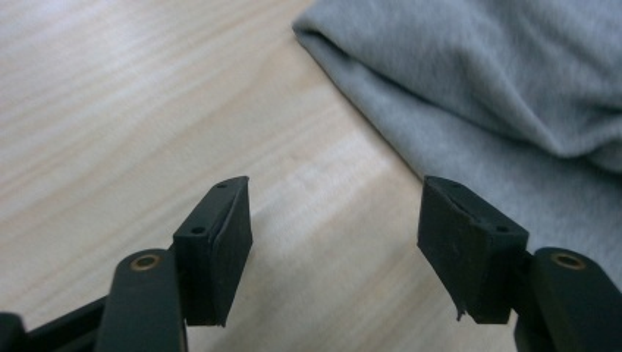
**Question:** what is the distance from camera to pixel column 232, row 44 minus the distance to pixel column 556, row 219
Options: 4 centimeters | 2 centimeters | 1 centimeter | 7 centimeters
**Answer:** 4 centimeters

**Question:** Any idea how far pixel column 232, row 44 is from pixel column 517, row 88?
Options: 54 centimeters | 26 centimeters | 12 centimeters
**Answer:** 12 centimeters

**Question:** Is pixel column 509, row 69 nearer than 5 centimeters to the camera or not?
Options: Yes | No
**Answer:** No

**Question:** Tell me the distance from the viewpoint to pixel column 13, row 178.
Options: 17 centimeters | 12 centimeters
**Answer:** 12 centimeters

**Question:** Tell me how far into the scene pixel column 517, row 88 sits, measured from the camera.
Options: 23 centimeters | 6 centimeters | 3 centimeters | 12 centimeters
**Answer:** 12 centimeters

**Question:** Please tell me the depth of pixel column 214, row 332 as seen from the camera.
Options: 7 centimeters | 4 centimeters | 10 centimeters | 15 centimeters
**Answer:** 10 centimeters

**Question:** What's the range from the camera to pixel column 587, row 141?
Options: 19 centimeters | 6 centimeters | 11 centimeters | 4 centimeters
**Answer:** 11 centimeters

